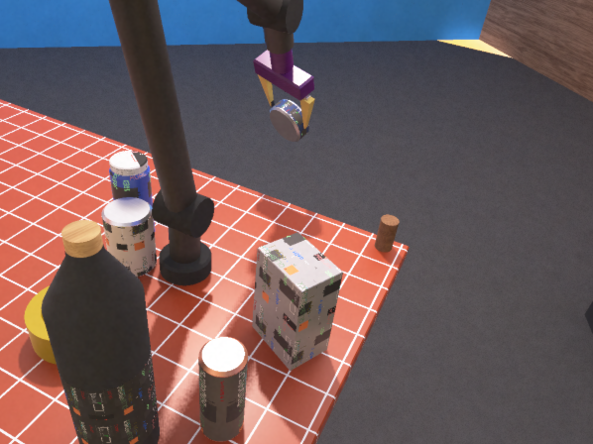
Estimate the true distance between the box at x=295, y=298 and the can at x=222, y=388. Use cm. Just the number. 14.1
Estimate the true distance between point x=214, y=188 and the bottle at x=102, y=347. Use cm. Just the number. 61.8
Estimate the true distance between point x=528, y=288 and point x=127, y=14. Use cm. Just the number. 199.9
Estimate the true distance between point x=163, y=254 and point x=505, y=404. Use cm. Just the number. 132.1
Estimate the true distance between point x=268, y=142 and point x=203, y=179. Use cm. Just the number. 185.1
